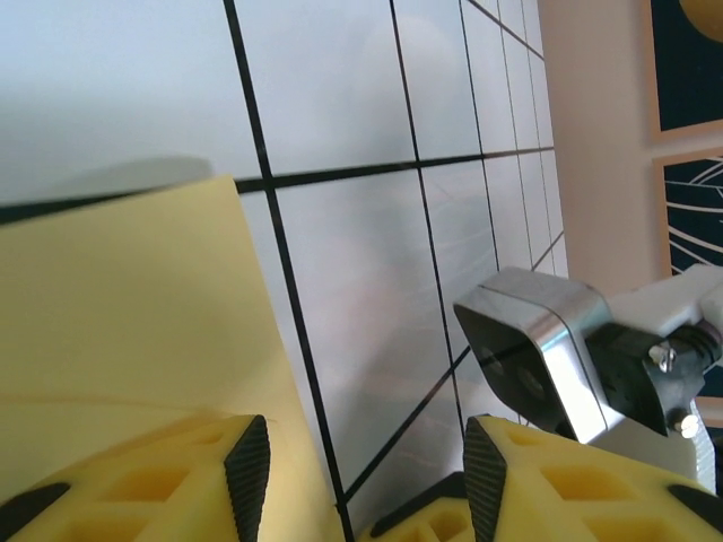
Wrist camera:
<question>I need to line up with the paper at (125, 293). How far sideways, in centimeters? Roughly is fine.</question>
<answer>Left: 5 centimeters</answer>
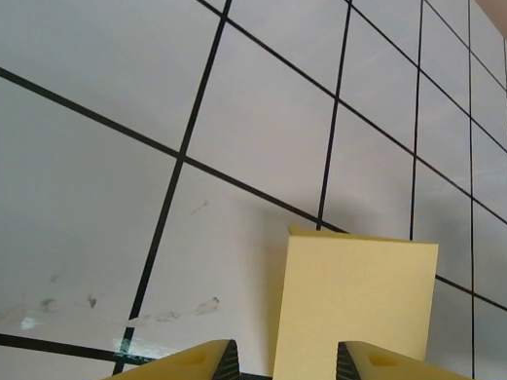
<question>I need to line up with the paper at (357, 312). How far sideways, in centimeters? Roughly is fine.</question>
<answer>Right: 4 centimeters</answer>
